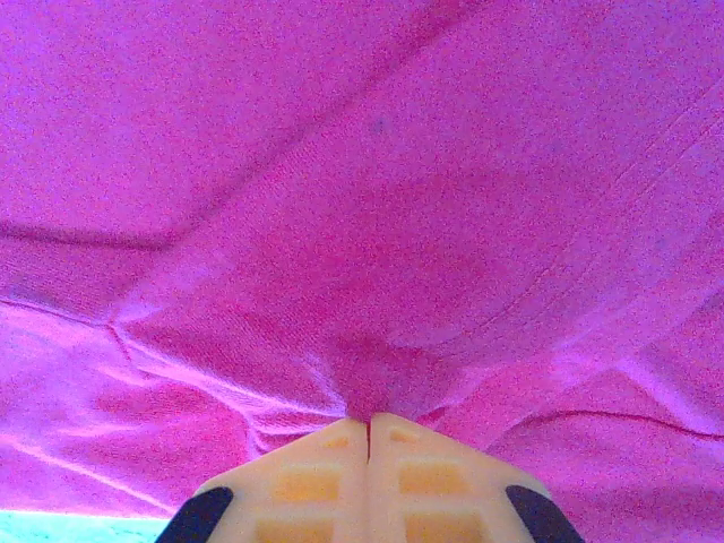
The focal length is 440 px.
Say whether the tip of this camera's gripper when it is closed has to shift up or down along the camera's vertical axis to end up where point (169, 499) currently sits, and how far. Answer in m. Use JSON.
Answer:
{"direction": "down", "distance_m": 0.031}

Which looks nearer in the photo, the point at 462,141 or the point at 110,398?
the point at 462,141

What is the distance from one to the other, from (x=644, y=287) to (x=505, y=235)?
1.34 inches

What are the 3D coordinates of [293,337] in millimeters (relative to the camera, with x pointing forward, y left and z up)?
(102, 16, -15)

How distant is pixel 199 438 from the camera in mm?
125

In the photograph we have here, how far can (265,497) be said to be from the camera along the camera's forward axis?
6.3 cm

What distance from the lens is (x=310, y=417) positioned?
4.31 inches

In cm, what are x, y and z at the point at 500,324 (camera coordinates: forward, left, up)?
(9.8, -3.0, -1.2)

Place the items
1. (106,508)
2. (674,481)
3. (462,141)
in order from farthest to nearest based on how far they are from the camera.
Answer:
1. (106,508)
2. (674,481)
3. (462,141)

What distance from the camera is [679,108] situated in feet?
0.273

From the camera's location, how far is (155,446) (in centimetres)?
12.7

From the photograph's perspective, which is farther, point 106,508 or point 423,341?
point 106,508

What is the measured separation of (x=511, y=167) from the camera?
89 millimetres

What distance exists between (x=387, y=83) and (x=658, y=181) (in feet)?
0.191

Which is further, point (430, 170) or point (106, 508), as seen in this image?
point (106, 508)

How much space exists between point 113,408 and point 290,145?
0.088 meters

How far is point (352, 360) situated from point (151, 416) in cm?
6.3

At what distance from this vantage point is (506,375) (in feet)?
0.355

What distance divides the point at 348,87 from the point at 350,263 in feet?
0.118

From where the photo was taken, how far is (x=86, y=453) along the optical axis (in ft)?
0.422

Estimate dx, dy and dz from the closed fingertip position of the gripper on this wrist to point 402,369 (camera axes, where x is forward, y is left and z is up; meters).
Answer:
(0.009, -0.008, 0.013)

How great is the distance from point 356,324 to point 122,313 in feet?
0.184

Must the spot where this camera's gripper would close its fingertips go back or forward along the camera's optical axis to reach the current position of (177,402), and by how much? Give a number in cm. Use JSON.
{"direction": "forward", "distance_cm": 2.6}

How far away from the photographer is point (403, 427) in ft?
0.276

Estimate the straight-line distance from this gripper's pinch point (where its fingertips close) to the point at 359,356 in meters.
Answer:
0.018

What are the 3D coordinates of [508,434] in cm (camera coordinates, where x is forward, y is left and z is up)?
(11.7, -3.8, -4.3)

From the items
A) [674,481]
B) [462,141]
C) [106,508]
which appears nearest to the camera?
[462,141]
